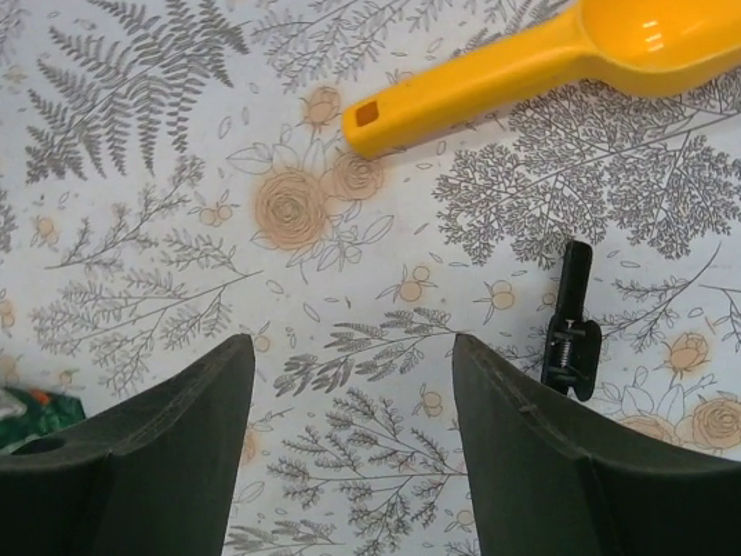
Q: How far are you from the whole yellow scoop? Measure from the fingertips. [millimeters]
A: 165 mm
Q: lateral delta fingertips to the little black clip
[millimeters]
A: 96 mm right
